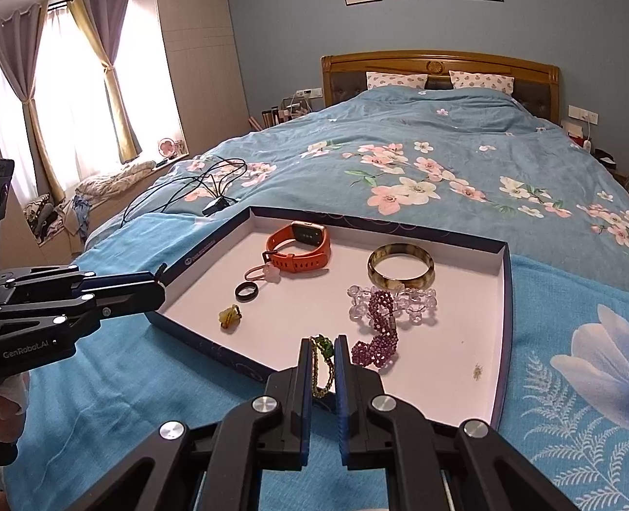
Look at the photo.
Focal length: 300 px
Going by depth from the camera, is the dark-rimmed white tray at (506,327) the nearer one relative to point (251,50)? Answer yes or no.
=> yes
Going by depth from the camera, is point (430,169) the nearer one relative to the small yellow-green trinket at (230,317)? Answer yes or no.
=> no
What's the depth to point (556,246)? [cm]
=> About 38.5 cm from the camera.
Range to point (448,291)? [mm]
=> Roughly 239 mm.
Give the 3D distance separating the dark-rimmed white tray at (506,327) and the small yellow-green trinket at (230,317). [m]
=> Approximately 0.214 m.
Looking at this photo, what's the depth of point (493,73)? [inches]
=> Depth: 57.5 in.
